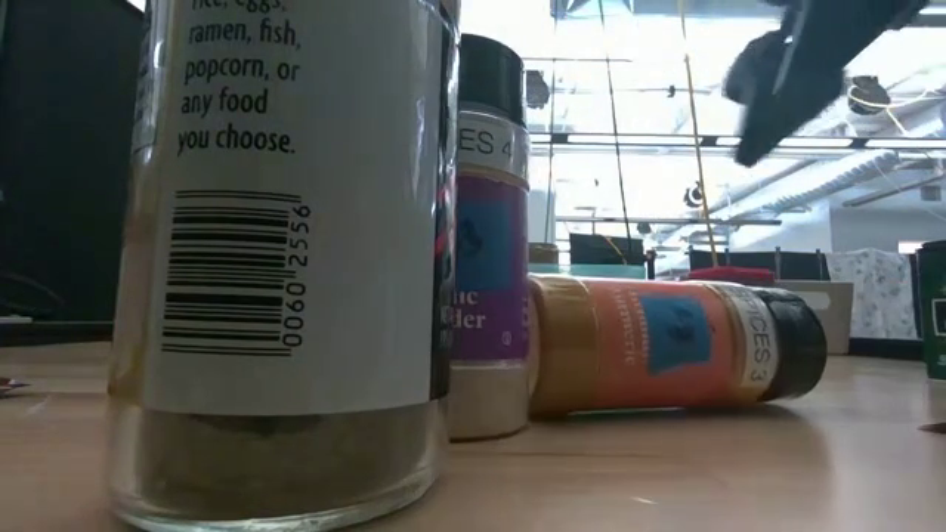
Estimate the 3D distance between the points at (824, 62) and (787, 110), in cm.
7.3
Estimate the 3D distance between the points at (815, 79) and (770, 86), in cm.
8.1
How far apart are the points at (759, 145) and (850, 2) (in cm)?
7.7
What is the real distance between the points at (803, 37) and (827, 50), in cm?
1.1
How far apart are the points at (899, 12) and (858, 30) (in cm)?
1.4
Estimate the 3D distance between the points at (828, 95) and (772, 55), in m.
0.04
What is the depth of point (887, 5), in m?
0.19
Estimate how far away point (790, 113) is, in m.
0.26
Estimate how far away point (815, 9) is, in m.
0.20
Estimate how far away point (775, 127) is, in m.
0.26
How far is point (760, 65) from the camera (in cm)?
27.5
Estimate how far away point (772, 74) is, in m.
0.27
